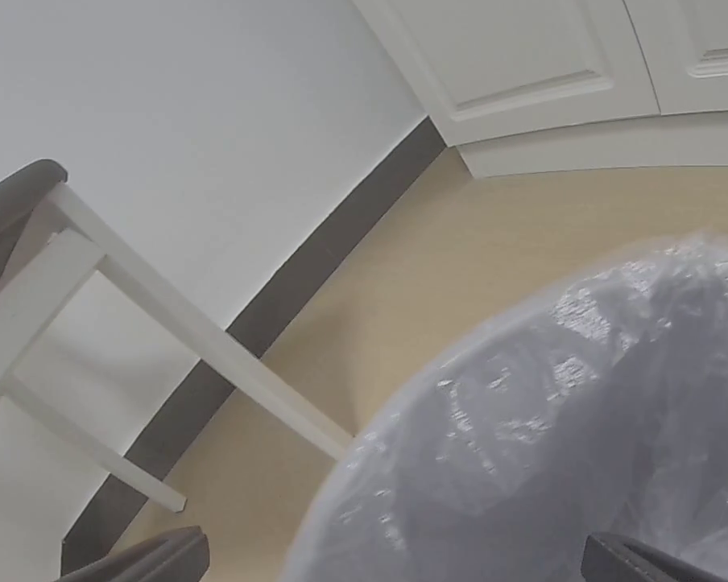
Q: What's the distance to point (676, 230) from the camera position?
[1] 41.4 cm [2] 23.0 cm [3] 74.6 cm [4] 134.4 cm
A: [1] 41.4 cm
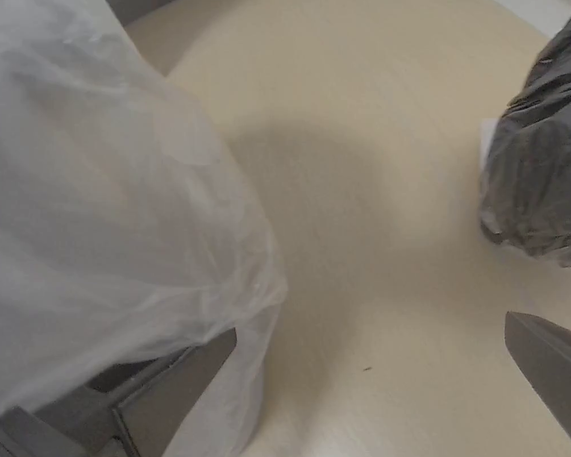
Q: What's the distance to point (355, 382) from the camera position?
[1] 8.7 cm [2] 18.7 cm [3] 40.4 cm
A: [2] 18.7 cm
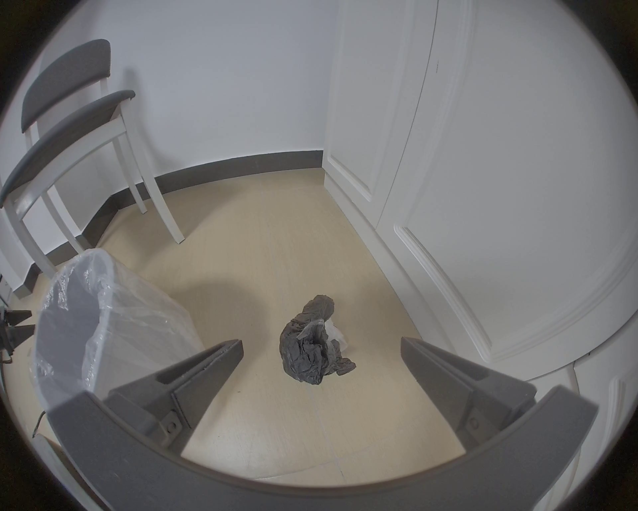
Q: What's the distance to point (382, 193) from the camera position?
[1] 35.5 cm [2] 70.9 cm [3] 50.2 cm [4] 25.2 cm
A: [1] 35.5 cm
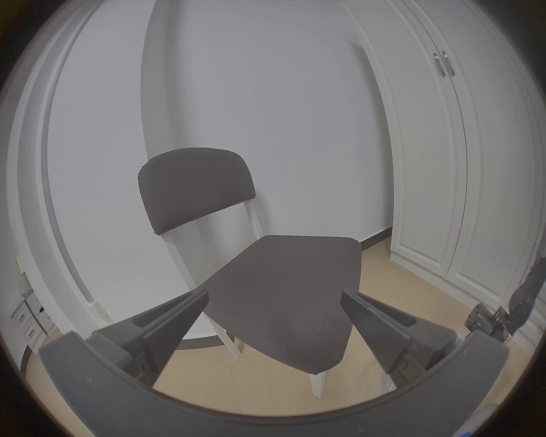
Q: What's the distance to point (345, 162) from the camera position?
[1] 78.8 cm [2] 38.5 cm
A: [1] 78.8 cm
